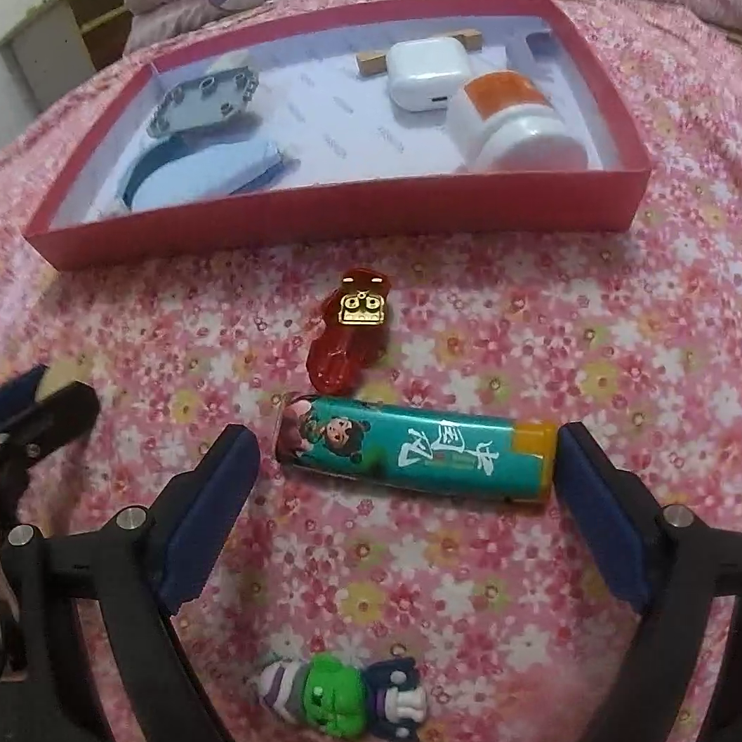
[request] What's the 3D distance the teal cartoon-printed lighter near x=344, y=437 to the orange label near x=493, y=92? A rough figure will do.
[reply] Approximately 121 mm.
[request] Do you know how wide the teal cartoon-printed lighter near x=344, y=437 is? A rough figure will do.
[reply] Roughly 22 mm.
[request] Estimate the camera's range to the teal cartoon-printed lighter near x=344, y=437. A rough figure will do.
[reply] The camera is 114 mm from the teal cartoon-printed lighter near x=344, y=437.
